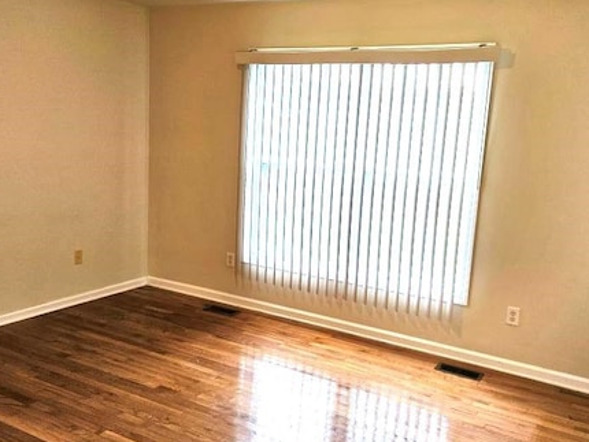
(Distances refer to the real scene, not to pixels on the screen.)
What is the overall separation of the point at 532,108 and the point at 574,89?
242 mm

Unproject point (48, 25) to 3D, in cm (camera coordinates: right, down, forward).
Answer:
(-170, -136, 382)

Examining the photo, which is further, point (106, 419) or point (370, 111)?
point (370, 111)

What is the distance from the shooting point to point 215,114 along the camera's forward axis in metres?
4.32

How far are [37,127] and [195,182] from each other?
1221 millimetres

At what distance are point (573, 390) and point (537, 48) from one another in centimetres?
203

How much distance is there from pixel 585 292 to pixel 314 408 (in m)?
1.71

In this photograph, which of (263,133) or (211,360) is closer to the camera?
(211,360)

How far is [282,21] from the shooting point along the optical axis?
393cm

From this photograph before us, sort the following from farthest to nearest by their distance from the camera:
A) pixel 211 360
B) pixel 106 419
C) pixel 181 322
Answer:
1. pixel 181 322
2. pixel 211 360
3. pixel 106 419

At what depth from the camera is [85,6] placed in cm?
404

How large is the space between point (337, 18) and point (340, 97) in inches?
21.5

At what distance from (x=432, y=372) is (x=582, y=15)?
225 cm

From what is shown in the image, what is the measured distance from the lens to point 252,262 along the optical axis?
14.1ft

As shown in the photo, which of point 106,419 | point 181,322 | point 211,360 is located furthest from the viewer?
point 181,322

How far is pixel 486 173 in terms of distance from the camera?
332 cm

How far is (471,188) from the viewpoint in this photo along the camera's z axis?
3366 mm

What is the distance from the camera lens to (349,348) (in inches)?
145

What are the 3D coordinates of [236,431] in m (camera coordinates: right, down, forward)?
(-0.27, 1.00, 2.60)

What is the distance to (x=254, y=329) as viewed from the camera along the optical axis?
396 centimetres

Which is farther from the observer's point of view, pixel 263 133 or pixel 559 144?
pixel 263 133

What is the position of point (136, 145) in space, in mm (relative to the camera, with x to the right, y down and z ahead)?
(-1332, -636, 4637)

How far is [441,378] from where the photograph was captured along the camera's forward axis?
3289 mm
